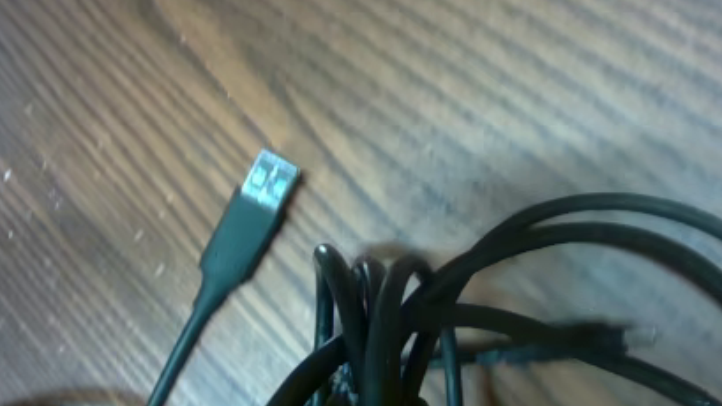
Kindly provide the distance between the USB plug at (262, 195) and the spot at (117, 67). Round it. 7cm
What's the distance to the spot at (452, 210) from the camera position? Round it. 15cm
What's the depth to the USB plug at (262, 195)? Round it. 17cm
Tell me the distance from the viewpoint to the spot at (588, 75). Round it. 15cm
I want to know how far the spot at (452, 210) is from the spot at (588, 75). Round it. 5cm
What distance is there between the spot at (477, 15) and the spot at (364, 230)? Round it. 7cm
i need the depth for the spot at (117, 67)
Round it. 18cm
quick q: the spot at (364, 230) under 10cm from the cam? no
